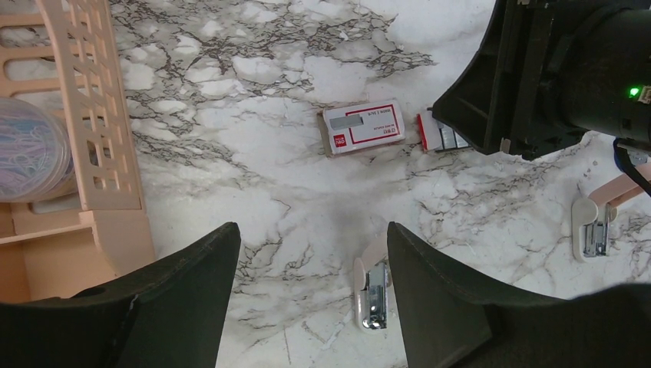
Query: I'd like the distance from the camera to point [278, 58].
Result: 28.0 centimetres
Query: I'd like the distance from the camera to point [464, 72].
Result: 22.4 centimetres
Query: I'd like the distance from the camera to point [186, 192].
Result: 25.8 centimetres
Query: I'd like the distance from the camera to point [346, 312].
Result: 28.1 centimetres
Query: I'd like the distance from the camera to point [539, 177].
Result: 33.4 centimetres
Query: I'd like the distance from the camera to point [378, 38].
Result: 30.2 centimetres
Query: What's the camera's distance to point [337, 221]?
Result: 28.4 centimetres
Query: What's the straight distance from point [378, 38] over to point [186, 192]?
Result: 21.4 centimetres
